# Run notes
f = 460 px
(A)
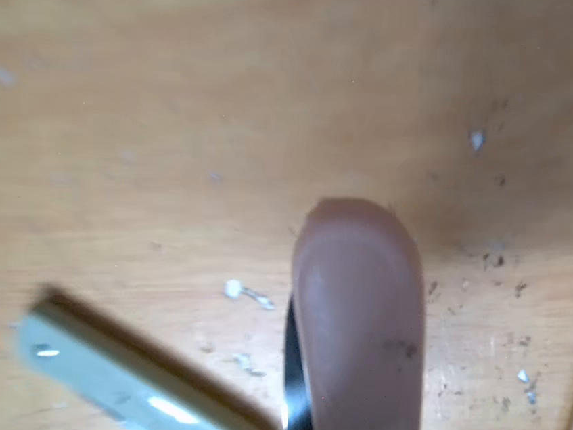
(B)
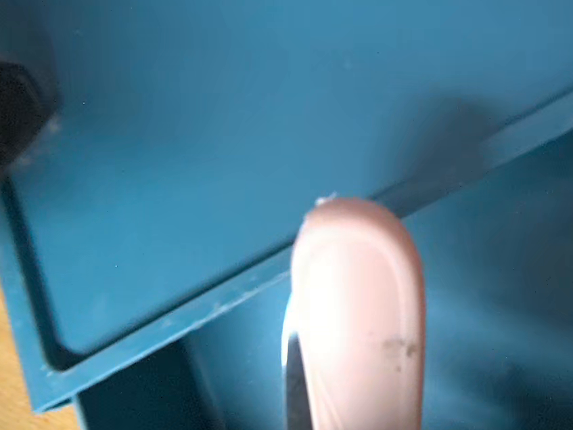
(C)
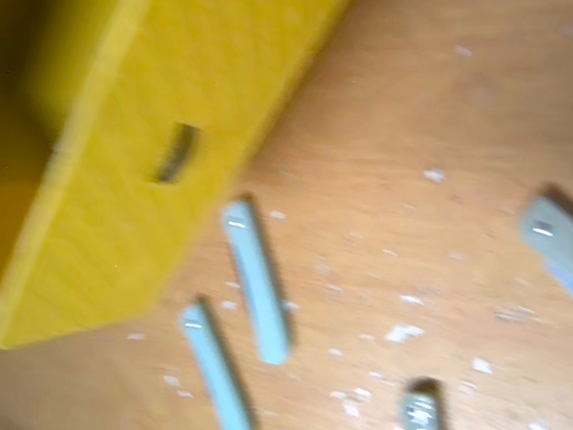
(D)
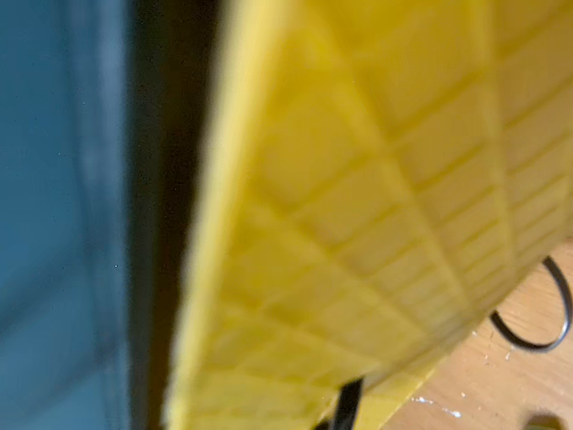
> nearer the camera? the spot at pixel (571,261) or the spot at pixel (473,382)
The spot at pixel (571,261)
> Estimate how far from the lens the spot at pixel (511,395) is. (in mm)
Roughly 186 mm
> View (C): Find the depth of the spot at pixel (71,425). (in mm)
Roughly 433 mm
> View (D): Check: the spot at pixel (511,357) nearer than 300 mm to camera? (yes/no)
Yes
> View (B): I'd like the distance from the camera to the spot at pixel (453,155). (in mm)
Roughly 93 mm
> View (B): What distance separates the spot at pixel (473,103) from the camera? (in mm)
Roughly 93 mm
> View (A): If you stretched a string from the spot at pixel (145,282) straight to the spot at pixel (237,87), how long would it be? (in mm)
Roughly 65 mm
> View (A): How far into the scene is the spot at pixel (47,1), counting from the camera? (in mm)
Roughly 140 mm
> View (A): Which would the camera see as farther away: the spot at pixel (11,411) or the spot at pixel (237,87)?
The spot at pixel (11,411)
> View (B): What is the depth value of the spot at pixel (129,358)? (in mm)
Roughly 120 mm
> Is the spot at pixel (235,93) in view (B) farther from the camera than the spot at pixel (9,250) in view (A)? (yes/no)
No
